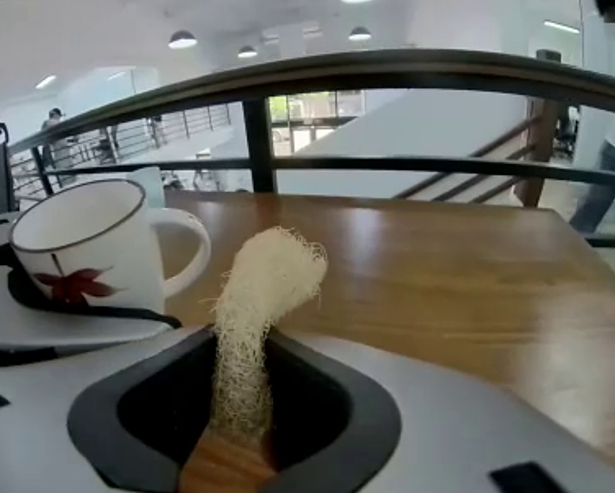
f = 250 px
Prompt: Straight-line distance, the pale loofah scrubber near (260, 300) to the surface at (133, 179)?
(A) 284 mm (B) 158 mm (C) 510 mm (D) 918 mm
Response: C

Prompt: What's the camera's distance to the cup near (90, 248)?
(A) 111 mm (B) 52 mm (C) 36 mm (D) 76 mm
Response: D

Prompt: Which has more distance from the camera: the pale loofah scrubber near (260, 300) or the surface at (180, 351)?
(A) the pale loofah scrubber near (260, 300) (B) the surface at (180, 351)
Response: A

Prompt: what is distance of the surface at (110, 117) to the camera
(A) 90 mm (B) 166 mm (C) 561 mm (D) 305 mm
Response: C

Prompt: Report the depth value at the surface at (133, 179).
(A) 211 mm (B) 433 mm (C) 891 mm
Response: B

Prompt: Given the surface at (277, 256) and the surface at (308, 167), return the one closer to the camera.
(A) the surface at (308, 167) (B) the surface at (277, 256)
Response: B

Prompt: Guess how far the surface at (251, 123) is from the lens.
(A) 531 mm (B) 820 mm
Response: A

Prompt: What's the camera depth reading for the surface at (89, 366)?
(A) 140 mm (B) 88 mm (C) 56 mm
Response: C

